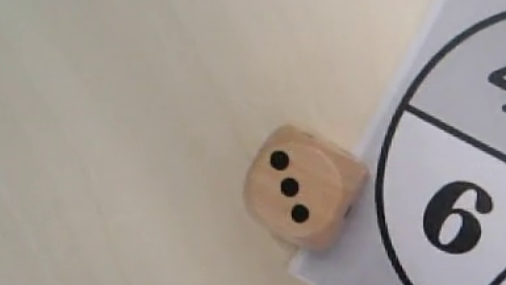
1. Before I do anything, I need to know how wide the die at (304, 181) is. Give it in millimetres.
Looks like 30 millimeters.
